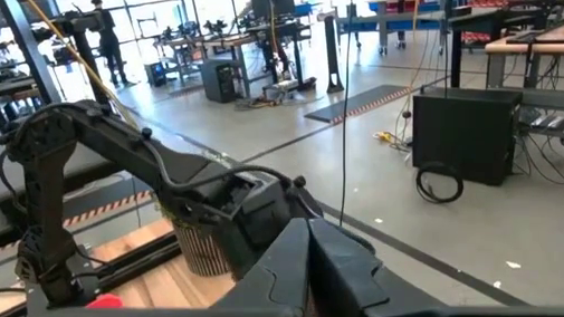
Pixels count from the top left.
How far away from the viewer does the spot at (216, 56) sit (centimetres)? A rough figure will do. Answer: 616 centimetres
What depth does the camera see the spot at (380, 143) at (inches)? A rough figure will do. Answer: 137 inches
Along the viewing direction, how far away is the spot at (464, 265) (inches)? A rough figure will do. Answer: 73 inches
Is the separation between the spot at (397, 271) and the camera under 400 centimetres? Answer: Yes
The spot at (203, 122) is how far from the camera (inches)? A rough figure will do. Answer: 197 inches
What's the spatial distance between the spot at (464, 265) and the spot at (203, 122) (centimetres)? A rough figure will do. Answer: 389 centimetres
